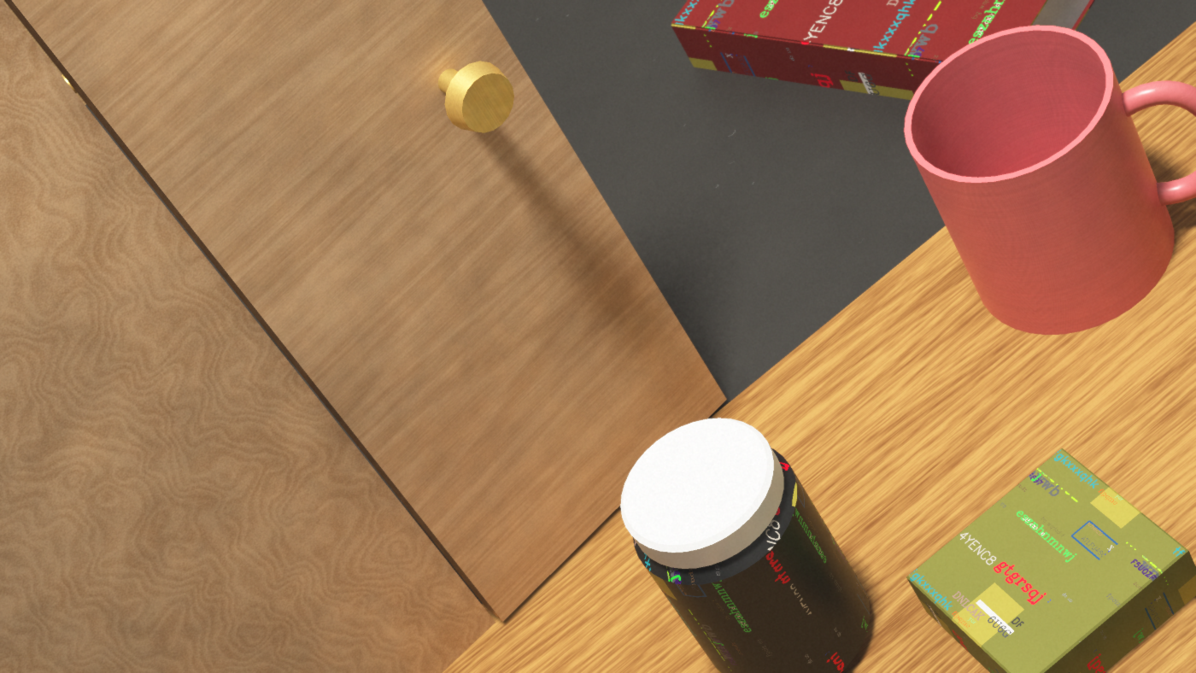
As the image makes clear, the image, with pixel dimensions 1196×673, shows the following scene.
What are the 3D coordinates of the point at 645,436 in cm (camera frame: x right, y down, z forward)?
(2.1, 4.5, 110.4)

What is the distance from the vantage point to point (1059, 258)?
3.394 feet

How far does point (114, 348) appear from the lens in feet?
3.044

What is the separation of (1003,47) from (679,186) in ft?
0.748

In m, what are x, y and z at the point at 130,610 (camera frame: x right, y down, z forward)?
(-0.187, 0.109, 0.983)

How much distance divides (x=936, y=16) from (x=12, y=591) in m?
0.525

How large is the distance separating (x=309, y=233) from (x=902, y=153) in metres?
0.354

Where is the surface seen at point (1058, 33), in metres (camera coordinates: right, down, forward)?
(0.196, -0.129, 1.046)

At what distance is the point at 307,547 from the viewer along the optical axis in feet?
3.350

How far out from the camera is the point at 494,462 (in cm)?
105.5

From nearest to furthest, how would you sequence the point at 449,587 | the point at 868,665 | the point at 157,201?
1. the point at 157,201
2. the point at 868,665
3. the point at 449,587

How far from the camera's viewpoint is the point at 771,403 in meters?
1.116

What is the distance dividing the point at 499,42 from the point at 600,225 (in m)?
0.105

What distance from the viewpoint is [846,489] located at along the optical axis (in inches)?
41.92

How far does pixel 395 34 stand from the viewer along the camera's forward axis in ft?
3.081

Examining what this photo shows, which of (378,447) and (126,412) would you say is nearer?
(126,412)

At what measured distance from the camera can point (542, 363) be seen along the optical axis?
1.049 meters

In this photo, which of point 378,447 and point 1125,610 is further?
point 378,447

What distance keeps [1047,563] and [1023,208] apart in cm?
15.1

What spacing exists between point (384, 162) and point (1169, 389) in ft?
1.117

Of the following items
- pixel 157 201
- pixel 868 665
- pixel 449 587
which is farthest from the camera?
pixel 449 587

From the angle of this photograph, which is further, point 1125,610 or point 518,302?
point 518,302

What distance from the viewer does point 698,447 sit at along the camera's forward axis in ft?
3.159
